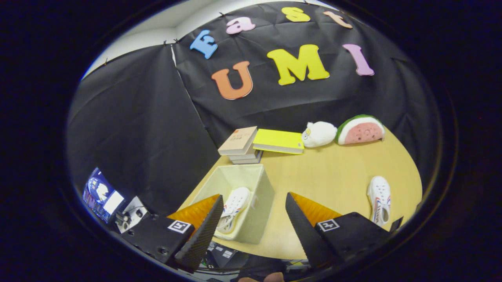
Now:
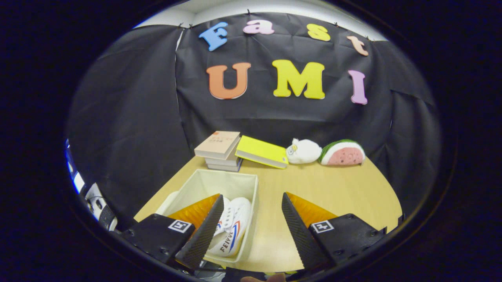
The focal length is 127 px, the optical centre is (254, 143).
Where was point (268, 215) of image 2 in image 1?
hidden
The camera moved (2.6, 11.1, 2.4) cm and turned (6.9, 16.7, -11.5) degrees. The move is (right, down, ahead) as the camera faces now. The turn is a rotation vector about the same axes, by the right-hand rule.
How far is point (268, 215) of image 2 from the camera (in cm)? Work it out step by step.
Same point in image 1: hidden, so can't triangulate
Estimated depth: about 26.9 cm
